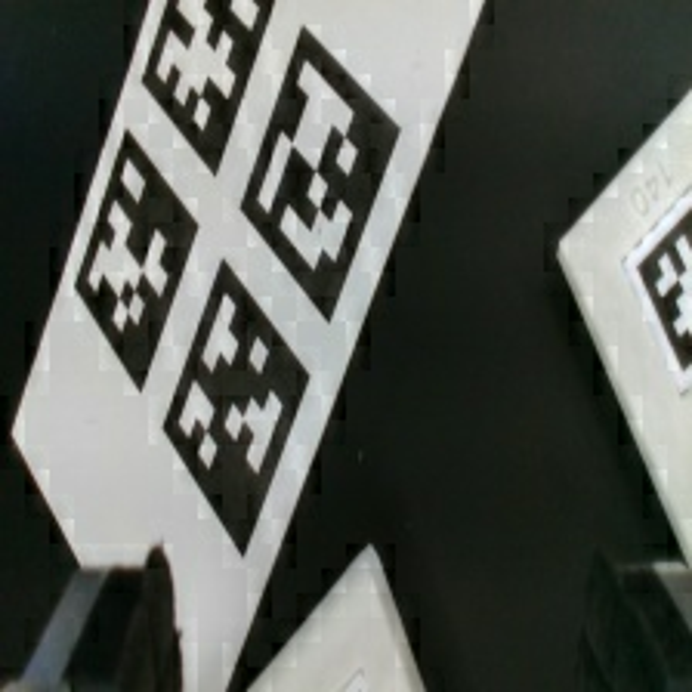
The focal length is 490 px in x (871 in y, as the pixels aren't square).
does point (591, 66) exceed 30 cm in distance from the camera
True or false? false
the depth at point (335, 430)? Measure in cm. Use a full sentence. The depth of point (335, 430) is 17.6 cm.
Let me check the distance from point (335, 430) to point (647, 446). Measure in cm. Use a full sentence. Going straight from point (335, 430) to point (647, 446) covers 9.7 cm.
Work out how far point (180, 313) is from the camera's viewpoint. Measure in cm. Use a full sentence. From the lens, point (180, 313) is about 20.1 cm away.
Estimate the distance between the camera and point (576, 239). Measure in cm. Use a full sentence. The depth of point (576, 239) is 14.2 cm.
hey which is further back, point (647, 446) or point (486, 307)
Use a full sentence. Comparing point (647, 446) with point (486, 307), the object at greater depth is point (486, 307).
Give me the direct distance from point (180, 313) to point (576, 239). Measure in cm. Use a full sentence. Measured in 3D, the distance from point (180, 313) to point (576, 239) is 14.8 cm.
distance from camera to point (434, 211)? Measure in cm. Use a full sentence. Point (434, 211) is at a depth of 16.8 cm.
